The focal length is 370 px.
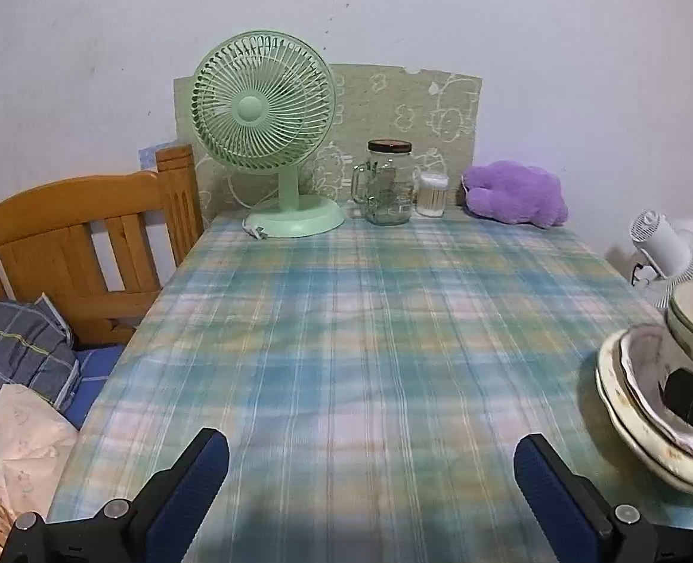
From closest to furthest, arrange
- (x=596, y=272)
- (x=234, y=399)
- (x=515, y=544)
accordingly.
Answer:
(x=515, y=544)
(x=234, y=399)
(x=596, y=272)

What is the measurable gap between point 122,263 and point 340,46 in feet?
2.131

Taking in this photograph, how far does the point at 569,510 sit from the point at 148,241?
851 millimetres

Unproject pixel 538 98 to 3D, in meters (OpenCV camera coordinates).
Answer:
(0.385, -0.395, 0.618)

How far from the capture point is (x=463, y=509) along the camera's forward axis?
19.5 centimetres

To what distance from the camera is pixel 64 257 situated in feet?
2.329

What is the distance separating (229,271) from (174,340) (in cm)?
14.7

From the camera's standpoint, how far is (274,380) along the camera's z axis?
0.303m

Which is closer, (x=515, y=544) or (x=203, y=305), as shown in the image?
(x=515, y=544)

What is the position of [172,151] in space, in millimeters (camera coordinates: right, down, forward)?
(-335, -259, 620)

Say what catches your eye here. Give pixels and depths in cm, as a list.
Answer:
- patterned green board [414, 104]: 63.8 cm

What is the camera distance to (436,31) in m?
0.560

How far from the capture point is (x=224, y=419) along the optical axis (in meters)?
0.263

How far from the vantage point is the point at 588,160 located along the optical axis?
679mm

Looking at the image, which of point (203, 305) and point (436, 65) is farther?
point (436, 65)

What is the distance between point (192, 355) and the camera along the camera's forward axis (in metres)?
0.328

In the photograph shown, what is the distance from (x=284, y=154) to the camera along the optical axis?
1.611 ft

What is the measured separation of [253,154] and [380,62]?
0.320 meters
